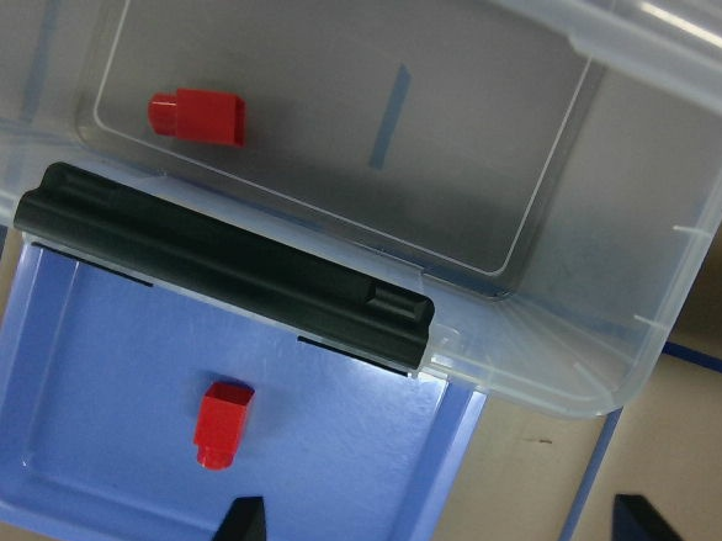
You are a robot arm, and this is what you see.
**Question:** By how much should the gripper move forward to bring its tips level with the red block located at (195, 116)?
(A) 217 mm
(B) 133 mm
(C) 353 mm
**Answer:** (A)

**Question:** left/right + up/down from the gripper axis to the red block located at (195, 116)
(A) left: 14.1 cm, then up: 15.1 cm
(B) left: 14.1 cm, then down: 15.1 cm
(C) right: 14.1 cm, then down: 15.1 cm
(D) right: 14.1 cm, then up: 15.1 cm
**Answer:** (A)

